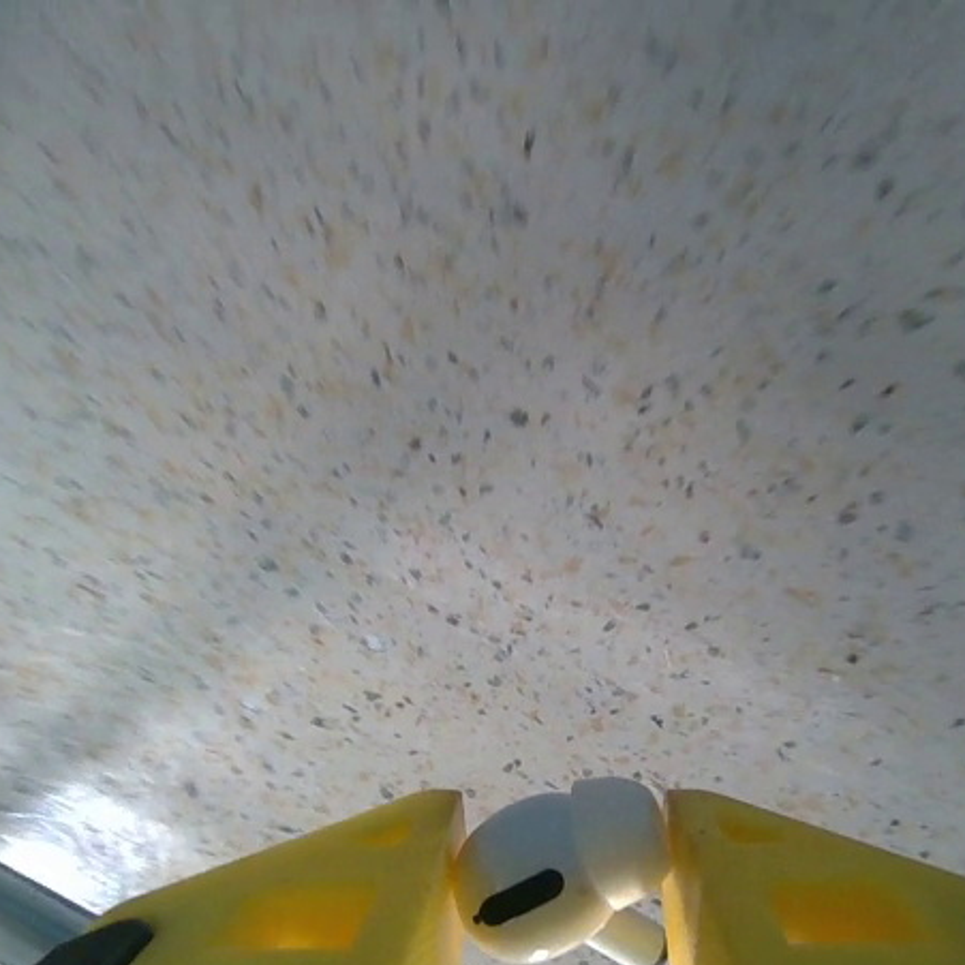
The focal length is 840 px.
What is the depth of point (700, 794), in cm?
8.7
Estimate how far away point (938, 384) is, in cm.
13.7
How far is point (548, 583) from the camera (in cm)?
16.9
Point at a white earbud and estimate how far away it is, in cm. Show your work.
Location: (550, 876)
Opposite edges: (557, 956), (564, 795)
Span in pixels = sqrt((564 - 557)^2 + (956 - 795)^2) = 161 px
Real span: about 1.5 cm
Depth = focal length * real span / span in pixels = 840 * 1.5 / 161 = 7.8 cm
